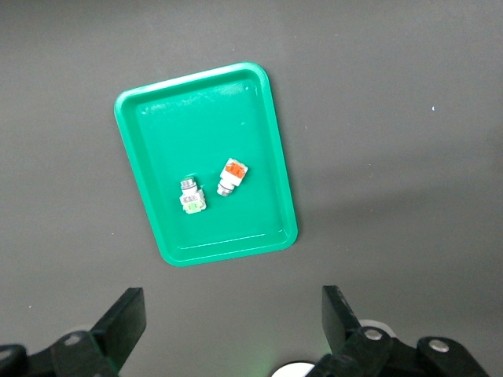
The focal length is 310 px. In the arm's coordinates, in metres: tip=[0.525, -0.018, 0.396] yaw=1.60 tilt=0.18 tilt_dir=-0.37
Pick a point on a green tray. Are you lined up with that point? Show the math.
Green tray: at (182, 125)
Where the gripper would land: (262, 171)
Error right in the image ~ -0.140 m
Error up in the image ~ 0.085 m
Image right, in the arm's axes = (cos(yaw), sin(yaw)) = (cos(1.60), sin(1.60)) = (-0.029, 1.000)
Image up, in the arm's axes = (-sin(yaw), cos(yaw)) = (-1.000, -0.029)
Move = error right * image right + error up * image up = -0.140 * (-0.029, 1.000) + 0.085 * (-1.000, -0.029) = (-0.081, -0.142) m
Target = tip + move = (0.525, -0.018) + (-0.081, -0.142) = (0.444, -0.160) m
Length of the move = sqrt((-0.081)**2 + (-0.142)**2) = 0.163 m
Lined up (within 0.02 m)? 0.163 >= 0.02, so no
